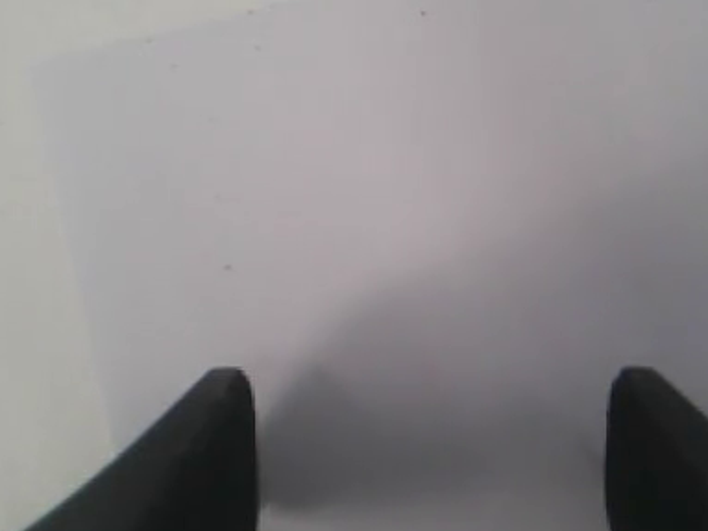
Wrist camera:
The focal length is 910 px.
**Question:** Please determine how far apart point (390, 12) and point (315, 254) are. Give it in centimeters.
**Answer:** about 4.0 cm

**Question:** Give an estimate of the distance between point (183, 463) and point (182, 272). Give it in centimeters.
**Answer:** about 4.5 cm

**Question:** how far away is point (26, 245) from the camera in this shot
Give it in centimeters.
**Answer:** about 13.7 cm

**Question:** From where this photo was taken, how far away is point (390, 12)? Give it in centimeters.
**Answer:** about 14.1 cm

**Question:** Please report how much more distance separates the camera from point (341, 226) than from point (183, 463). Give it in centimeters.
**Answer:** about 4.1 cm

